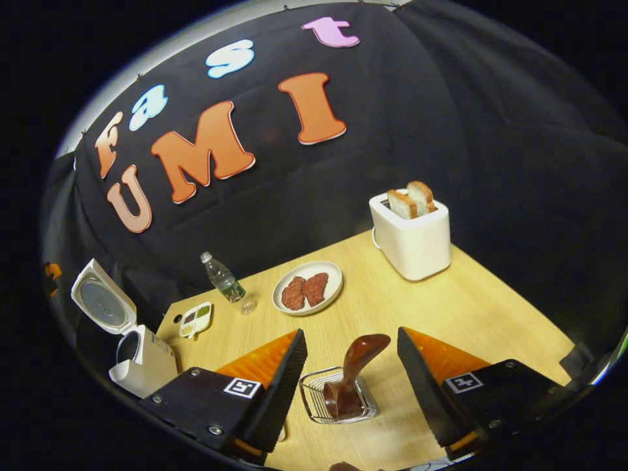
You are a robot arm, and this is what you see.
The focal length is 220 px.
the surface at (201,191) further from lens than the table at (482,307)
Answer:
Yes
